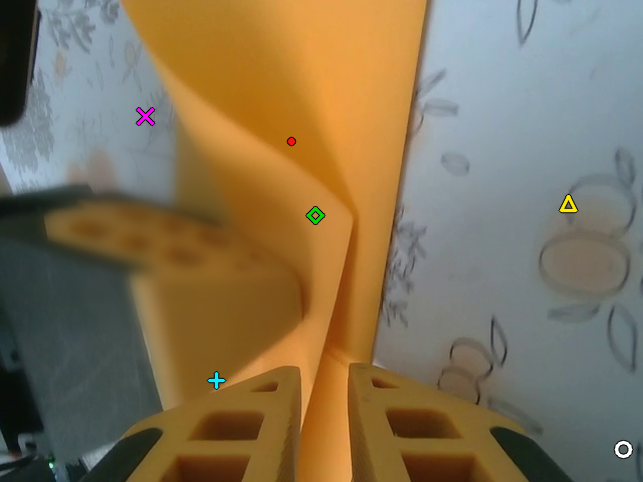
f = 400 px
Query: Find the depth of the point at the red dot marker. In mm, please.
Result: 105
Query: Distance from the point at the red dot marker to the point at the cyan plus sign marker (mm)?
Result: 62
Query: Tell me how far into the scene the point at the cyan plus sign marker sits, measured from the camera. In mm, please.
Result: 90
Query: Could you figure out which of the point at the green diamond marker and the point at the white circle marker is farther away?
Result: point at the green diamond marker
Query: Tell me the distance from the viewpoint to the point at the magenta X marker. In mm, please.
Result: 161
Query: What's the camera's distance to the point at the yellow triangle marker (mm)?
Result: 66
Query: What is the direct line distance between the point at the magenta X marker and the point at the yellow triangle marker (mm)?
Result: 155
